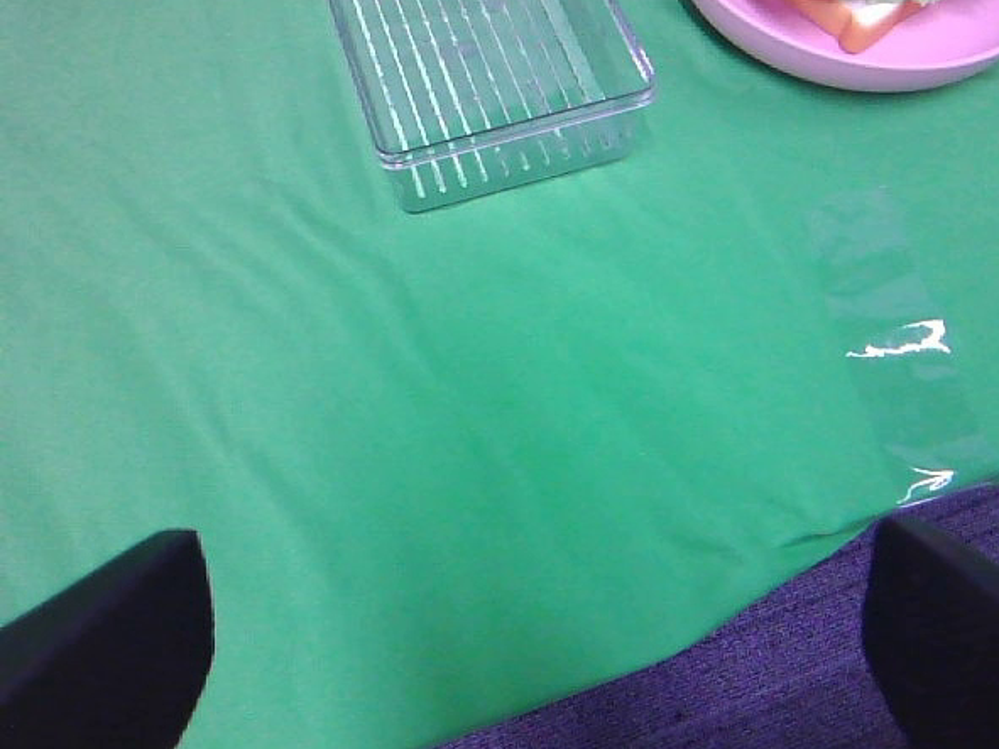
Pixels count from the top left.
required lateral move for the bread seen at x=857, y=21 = right
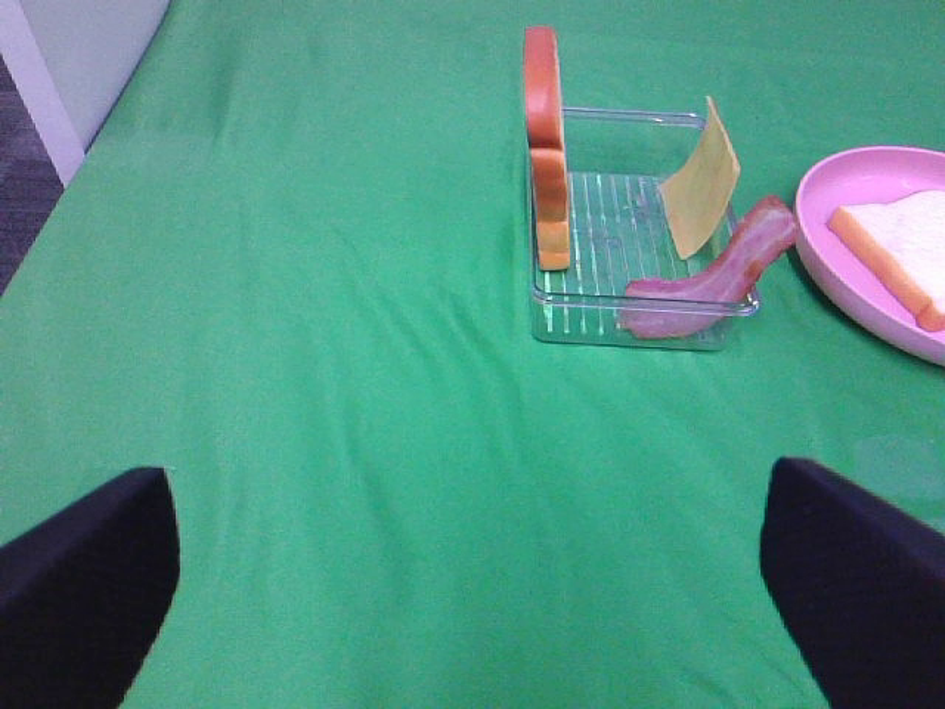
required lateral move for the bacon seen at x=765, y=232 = right
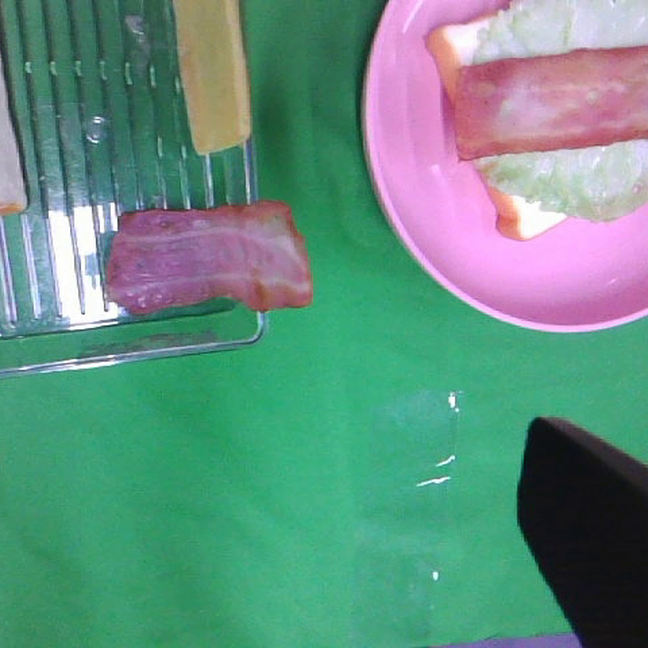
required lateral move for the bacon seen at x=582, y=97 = right
